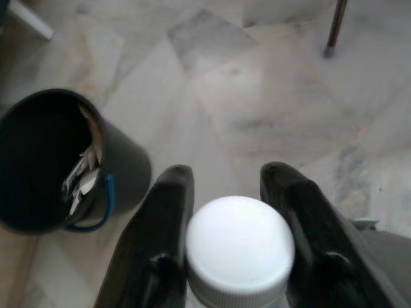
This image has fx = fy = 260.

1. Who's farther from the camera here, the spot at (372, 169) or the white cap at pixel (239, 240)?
spot at (372, 169)
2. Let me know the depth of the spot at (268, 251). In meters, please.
0.061
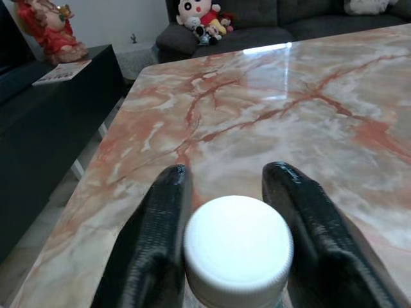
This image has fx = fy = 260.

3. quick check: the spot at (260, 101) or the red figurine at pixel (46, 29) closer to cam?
spot at (260, 101)
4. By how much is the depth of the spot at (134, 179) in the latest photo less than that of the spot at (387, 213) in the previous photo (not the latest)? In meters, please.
0.283
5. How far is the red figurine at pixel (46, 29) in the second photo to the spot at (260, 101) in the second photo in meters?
1.491
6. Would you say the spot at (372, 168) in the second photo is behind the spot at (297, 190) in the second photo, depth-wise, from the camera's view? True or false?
True
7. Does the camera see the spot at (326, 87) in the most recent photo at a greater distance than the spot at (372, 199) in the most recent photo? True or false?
True
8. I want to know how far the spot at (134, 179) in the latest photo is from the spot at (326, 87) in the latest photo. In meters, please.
0.327
